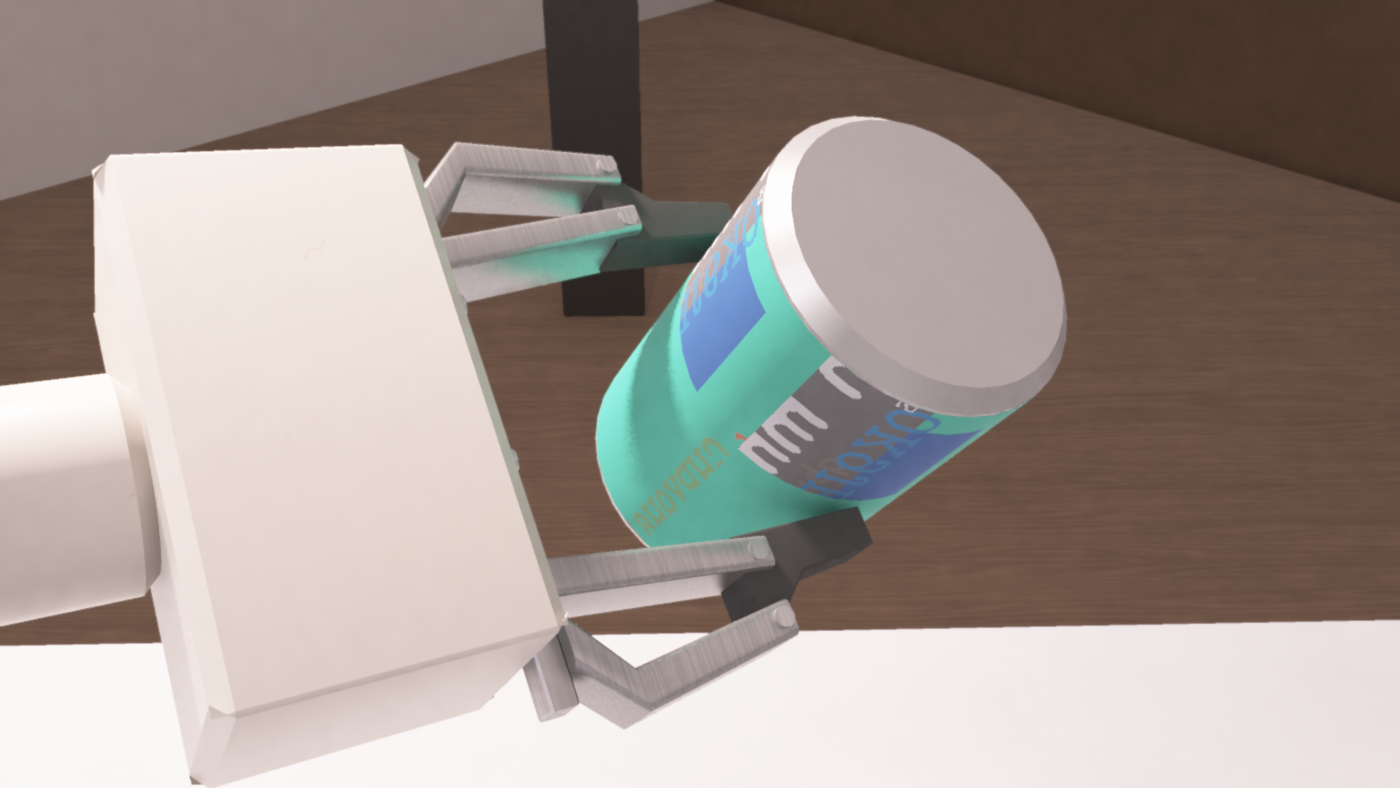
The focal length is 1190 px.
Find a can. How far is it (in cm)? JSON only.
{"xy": [833, 339], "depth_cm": 22.8}
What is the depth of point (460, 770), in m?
0.42
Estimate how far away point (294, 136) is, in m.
2.73
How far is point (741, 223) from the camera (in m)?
0.25
